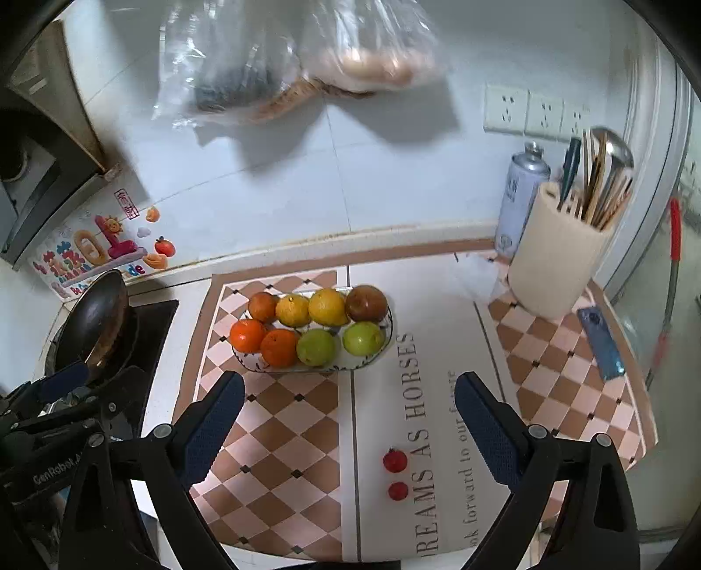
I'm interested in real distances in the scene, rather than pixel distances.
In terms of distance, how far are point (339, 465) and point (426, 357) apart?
20.8 cm

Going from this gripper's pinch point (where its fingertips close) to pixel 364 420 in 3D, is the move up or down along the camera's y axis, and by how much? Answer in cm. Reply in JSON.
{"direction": "down", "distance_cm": 13.7}

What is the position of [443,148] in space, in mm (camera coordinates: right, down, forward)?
(165, -260, 401)

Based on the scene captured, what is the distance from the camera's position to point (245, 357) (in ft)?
1.400

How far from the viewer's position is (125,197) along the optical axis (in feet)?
1.349

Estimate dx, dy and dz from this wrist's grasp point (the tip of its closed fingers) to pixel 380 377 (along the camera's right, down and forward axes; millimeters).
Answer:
(47, 83, 266)

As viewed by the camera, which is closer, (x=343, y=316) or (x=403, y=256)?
(x=343, y=316)

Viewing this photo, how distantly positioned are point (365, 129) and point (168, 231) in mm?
472

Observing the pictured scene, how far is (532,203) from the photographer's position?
37.7 cm

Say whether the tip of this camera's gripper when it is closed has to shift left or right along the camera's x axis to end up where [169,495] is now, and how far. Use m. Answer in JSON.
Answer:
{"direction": "left", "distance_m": 0.045}

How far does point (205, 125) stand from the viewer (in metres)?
0.338

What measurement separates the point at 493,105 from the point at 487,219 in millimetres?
258

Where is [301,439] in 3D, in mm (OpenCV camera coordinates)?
(-68, 205, 350)

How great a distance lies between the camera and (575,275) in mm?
310

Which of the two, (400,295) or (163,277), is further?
(163,277)

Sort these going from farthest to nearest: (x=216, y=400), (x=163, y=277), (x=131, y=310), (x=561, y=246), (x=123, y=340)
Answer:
(x=163, y=277), (x=131, y=310), (x=123, y=340), (x=561, y=246), (x=216, y=400)

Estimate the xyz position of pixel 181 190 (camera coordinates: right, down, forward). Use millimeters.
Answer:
(-330, -213, 430)

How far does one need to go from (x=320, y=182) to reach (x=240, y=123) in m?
0.181

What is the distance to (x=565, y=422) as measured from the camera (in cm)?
28.1

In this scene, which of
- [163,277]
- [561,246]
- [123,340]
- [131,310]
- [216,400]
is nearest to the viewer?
[216,400]

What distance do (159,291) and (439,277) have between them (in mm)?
706

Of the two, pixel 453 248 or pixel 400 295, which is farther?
pixel 453 248

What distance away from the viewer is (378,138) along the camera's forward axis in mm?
390

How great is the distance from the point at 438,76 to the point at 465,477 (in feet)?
1.703

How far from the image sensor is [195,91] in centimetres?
20.4

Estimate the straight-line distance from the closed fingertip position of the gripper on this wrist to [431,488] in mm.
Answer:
281

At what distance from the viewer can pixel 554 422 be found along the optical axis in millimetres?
287
